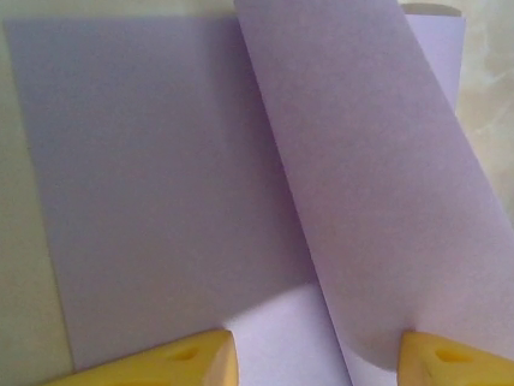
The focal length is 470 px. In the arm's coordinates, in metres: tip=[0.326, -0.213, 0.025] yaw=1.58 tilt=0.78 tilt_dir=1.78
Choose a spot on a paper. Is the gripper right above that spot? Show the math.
Paper: pixel (413, 244)
Going straight down, the gripper lands at: (276, 327)
Offset right in the picture ≈ 0.010 m
Offset up in the picture ≈ 0.026 m
Picture right, in the arm's axes = (cos(yaw), sin(yaw)) = (cos(1.58), sin(1.58)) = (-0.009, 1.000)
Picture up, in the arm's axes = (-sin(yaw), cos(yaw)) = (-1.000, -0.009)
Move = offset right × picture right + offset up × picture up = 0.010 × (-0.009, 1.000) + 0.026 × (-1.000, -0.009) = (-0.026, 0.010) m
New position = tip + move = (0.326, -0.213) + (-0.026, 0.010) = (0.300, -0.203) m
Distance to move = √((-0.026)² + 0.010²) = 0.028 m
Lined up (within 0.02 m)? 0.028 ≥ 0.02, so no
